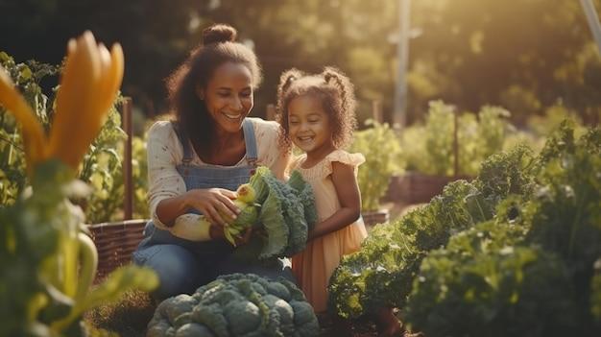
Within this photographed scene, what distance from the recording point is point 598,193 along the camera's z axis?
2828mm

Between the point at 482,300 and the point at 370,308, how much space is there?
1134 millimetres

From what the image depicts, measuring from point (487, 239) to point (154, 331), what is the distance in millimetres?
1518

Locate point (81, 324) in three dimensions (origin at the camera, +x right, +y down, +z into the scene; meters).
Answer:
(-0.73, 0.52, 2.55)

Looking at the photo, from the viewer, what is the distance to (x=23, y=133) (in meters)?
2.71

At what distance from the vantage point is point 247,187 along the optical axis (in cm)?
387

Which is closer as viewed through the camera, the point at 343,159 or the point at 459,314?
the point at 459,314

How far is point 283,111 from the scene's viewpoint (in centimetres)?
455

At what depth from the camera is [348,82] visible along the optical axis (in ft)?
15.6

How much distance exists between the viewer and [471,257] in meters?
2.80

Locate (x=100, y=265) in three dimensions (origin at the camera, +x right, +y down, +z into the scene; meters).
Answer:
(-1.52, 0.74, 5.82)

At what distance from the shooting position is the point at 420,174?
11.8m

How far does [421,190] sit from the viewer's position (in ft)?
37.9

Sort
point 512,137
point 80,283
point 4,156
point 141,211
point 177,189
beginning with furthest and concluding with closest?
1. point 512,137
2. point 141,211
3. point 4,156
4. point 177,189
5. point 80,283

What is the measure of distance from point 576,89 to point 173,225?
2076cm

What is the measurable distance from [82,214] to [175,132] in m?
1.86

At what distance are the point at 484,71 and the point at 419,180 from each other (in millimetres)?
21545

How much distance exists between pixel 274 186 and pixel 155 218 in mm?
771

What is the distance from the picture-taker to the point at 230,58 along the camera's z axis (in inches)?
171

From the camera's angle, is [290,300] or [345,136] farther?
[345,136]

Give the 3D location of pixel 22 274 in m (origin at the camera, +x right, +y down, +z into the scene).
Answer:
(-0.70, 0.26, 1.92)

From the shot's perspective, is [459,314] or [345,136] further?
[345,136]

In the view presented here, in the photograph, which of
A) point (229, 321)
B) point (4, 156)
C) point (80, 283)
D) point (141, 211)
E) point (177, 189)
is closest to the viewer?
point (80, 283)
